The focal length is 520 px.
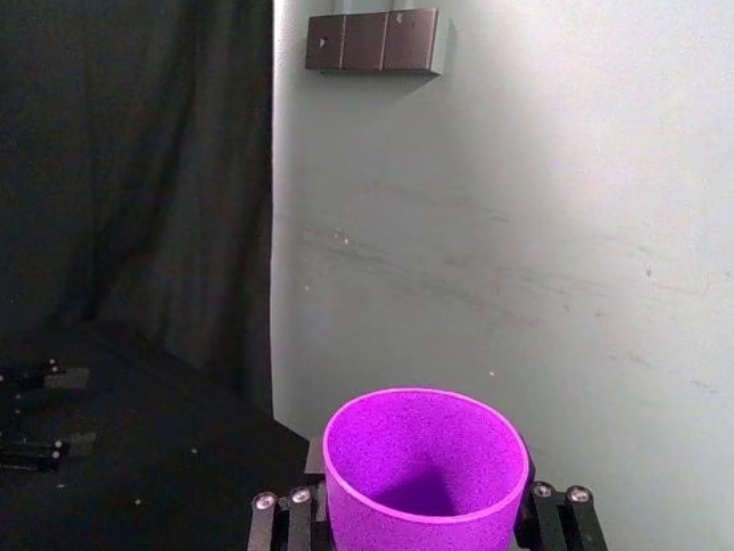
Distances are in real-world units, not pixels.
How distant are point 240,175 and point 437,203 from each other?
375mm

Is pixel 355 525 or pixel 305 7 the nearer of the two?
pixel 355 525

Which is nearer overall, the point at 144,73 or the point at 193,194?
the point at 144,73

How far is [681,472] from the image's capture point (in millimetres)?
650

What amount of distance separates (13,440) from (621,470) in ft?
2.27

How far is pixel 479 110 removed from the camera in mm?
764

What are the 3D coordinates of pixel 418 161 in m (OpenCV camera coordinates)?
(0.084, -0.185, 0.839)

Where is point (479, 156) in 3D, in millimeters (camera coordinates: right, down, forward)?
(169, -179, 771)

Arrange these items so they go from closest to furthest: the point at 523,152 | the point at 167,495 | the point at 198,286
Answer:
the point at 167,495 → the point at 523,152 → the point at 198,286

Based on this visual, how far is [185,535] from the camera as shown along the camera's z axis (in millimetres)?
484

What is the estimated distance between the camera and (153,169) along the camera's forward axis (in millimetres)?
909

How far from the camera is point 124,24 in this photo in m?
0.81

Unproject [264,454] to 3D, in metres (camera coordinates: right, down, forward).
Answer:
(-0.116, 0.204, 0.601)

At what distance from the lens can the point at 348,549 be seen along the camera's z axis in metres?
0.13

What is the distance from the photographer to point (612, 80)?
644mm

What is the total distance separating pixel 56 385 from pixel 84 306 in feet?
1.55

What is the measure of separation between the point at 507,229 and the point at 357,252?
0.948ft

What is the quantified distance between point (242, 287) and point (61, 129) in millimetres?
389

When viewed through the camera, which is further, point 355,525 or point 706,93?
point 706,93

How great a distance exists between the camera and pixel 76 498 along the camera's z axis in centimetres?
50.7

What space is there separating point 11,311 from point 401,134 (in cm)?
67.6

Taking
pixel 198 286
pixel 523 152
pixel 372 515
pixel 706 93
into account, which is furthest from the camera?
pixel 198 286

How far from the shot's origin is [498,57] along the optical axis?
0.74 m
